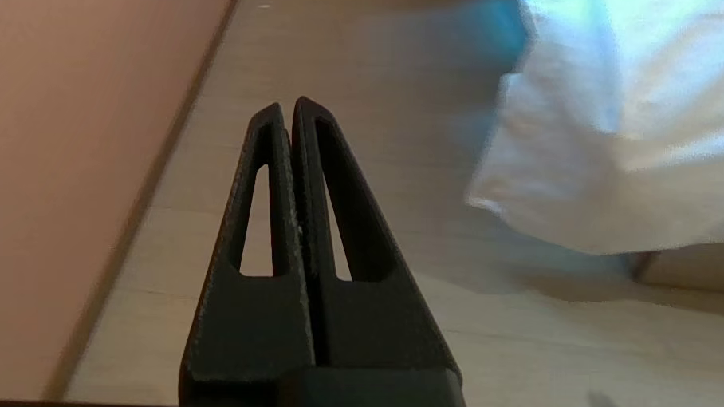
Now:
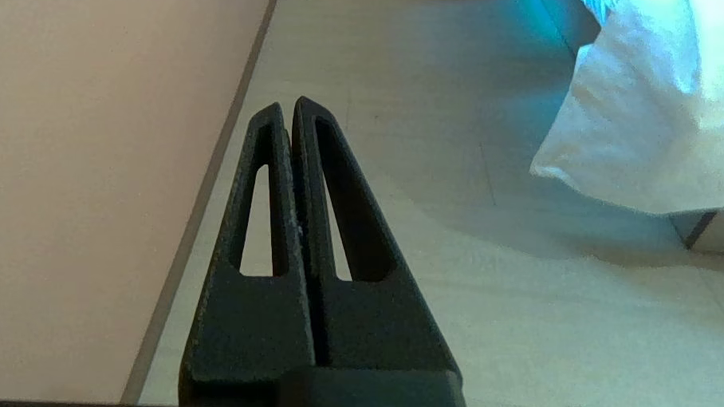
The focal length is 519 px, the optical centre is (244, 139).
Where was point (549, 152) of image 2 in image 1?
[483, 183]
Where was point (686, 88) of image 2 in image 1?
[607, 127]
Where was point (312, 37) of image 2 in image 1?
[266, 50]
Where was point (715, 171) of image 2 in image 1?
[645, 212]
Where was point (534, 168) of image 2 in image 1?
[470, 199]
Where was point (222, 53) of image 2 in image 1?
[155, 73]
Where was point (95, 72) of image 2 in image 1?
out of view
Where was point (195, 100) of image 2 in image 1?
[117, 128]
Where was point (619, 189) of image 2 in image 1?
[551, 227]
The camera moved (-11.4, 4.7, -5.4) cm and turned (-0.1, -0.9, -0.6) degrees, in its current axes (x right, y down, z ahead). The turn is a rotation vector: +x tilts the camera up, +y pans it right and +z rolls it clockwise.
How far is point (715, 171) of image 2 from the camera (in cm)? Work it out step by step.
Match in image 1: (645, 212)
Lens distortion: too large to triangulate
Estimated depth ≈ 62.0 cm
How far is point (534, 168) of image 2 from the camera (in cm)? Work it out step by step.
Match in image 1: (470, 199)
Lens distortion: small
Without the rotation = (470, 199) rotated by (0.1, 0.9, 0.6) degrees = (479, 201)
Parallax in x = 479 − 534 = -55 px
Pixels from centre = 479 − 244 = 235 px
Depth = (focal length × move right − pixels from centre × move ahead) ÷ parallax = (519 × (-11.4) − 235 × (-5.4)) ÷ (-55) = (-5916.6 − (-1269)) ÷ (-55) = -4647.6 ÷ (-55) = 84.5 cm
